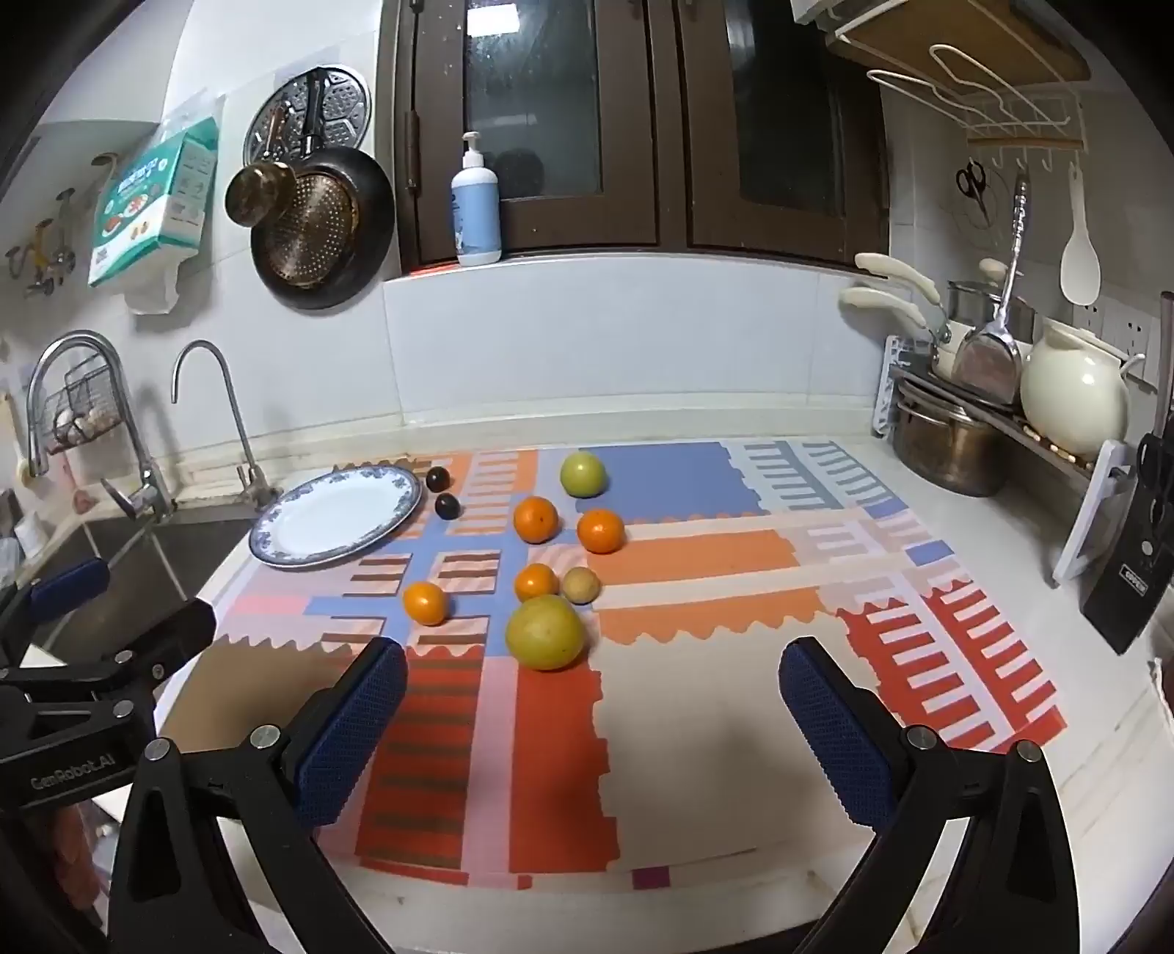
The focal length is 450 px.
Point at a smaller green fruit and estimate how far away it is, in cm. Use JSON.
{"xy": [582, 475], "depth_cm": 46.0}
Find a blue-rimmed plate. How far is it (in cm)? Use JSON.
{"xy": [271, 539], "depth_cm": 40.8}
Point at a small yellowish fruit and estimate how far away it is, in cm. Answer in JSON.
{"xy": [580, 585], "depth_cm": 32.8}
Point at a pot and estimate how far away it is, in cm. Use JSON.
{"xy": [946, 448], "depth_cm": 44.8}
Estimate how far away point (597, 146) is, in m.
0.477
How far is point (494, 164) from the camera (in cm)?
48.4
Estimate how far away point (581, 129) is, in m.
0.463
